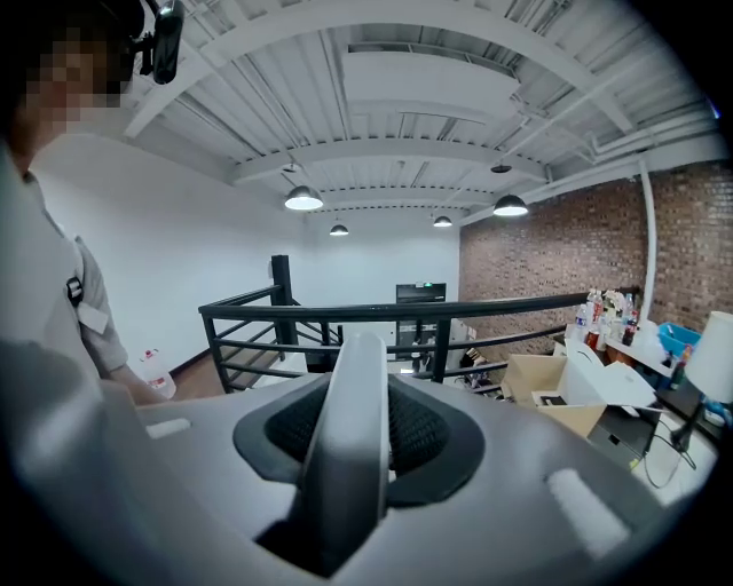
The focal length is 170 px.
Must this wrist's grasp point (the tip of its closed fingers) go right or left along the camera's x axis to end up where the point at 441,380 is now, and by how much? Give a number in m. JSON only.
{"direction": "right", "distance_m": 0.441}

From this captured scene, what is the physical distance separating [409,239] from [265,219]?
4.43m

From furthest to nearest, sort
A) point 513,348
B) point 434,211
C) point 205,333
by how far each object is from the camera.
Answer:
point 434,211
point 513,348
point 205,333

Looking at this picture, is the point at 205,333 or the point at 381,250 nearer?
the point at 205,333

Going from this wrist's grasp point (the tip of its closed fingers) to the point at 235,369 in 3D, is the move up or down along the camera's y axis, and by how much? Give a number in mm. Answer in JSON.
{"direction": "down", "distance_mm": 475}

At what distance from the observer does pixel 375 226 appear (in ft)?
18.60

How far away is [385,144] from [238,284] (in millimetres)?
3360

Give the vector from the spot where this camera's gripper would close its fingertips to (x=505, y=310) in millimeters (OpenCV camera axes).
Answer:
(767, 58, 659)

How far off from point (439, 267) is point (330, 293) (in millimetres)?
4023

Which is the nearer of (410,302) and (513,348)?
(513,348)

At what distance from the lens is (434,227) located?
18.352ft

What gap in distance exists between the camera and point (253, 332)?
298.9 centimetres

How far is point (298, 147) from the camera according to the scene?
2.09 meters

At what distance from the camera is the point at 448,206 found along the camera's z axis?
525.2 centimetres

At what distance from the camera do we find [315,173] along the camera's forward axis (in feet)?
9.96

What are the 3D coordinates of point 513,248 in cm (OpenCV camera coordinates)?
(351.2, -95.9, 322.7)

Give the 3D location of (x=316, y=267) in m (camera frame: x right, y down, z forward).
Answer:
(-1.649, -0.810, 5.998)

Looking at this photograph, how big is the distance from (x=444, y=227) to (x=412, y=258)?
5.344ft

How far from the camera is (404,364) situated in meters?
6.50

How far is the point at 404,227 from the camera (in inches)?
221.76

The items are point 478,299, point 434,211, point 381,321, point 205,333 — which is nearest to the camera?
point 381,321

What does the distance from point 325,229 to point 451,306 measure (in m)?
5.70

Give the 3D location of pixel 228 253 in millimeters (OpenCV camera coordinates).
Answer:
(-2299, -624, 2490)

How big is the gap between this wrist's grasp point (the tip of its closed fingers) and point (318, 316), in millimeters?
752

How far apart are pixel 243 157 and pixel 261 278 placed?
7.869 feet

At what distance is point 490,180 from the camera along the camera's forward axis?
3.00 meters
